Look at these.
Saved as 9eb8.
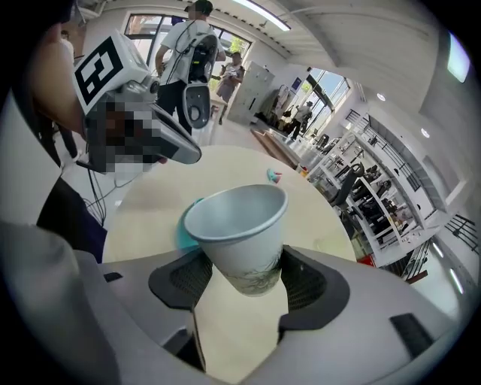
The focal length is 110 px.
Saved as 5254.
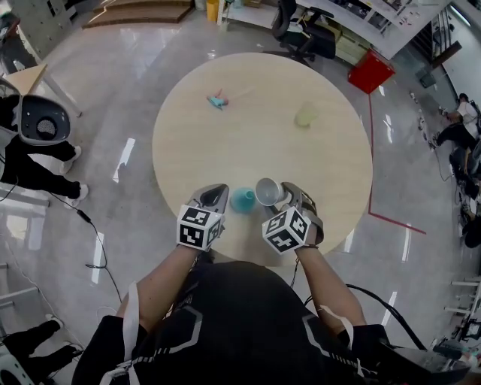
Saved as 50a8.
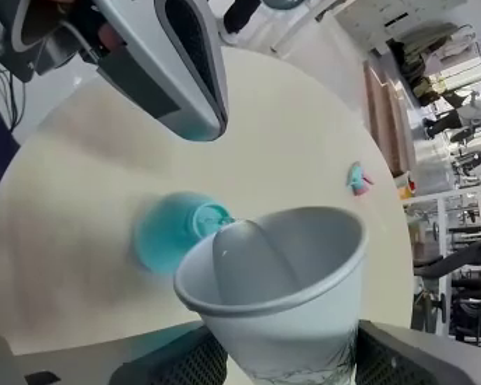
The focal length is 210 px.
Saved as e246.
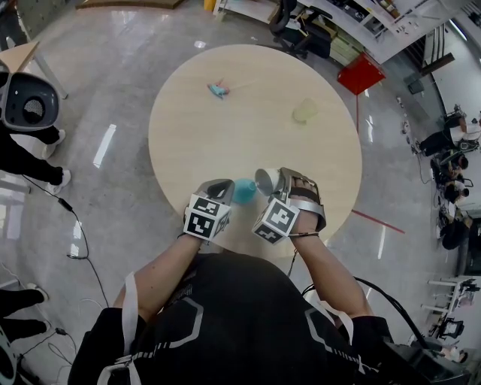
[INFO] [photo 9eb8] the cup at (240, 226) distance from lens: 10.1 centimetres
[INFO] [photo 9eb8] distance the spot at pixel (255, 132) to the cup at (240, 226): 363.2 centimetres
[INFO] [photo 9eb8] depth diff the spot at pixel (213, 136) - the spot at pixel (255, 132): -147.5 centimetres
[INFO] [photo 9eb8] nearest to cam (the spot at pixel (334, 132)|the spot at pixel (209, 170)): the spot at pixel (209, 170)
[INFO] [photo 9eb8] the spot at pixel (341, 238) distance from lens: 29.9 centimetres
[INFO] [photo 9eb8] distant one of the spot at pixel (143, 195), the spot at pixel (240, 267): the spot at pixel (143, 195)
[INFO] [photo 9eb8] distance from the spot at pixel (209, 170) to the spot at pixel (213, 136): 167.0 centimetres
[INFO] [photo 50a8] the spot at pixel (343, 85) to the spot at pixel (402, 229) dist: 226.1 centimetres
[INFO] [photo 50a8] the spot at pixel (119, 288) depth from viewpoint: 19.9 centimetres
